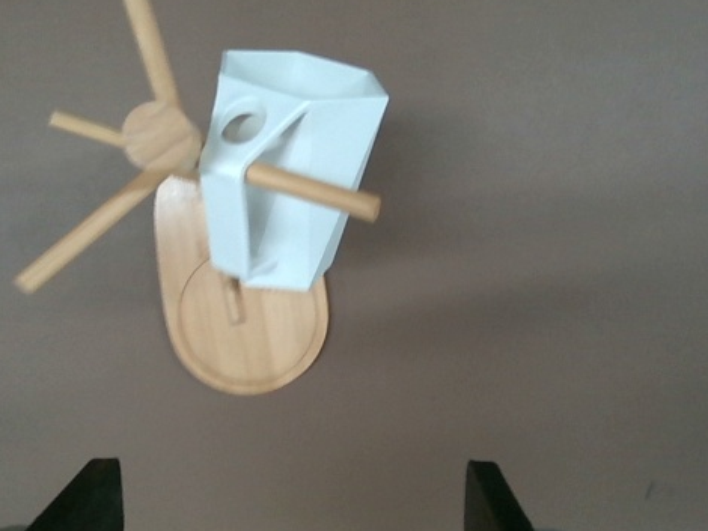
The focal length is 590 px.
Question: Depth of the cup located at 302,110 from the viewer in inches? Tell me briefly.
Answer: Somewhere near 9.6 inches.

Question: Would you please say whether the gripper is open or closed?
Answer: It is open.

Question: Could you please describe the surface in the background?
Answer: A plain, greyish-brown surface.

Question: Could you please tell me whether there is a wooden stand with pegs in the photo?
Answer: Yes, there is a wooden stand with several pegs.

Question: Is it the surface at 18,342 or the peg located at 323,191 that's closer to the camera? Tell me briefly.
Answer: The peg located at 323,191.

